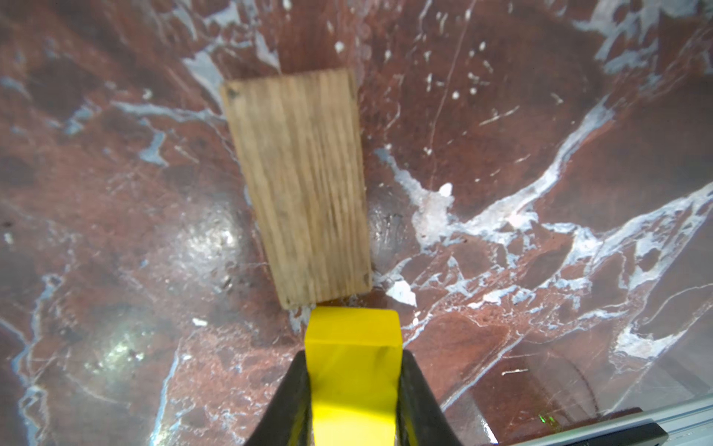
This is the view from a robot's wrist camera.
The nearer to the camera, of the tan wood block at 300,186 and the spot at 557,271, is the tan wood block at 300,186.
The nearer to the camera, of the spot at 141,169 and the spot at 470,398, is the spot at 141,169.
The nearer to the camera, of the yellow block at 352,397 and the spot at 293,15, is the spot at 293,15.
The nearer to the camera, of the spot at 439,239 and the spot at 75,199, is the spot at 75,199.
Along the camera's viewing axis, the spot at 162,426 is 4.3 inches out.
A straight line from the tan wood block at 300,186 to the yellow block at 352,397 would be 2.6 inches long.
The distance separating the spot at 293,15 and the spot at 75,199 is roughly 2.9 inches.
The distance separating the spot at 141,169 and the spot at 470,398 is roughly 7.5 inches.
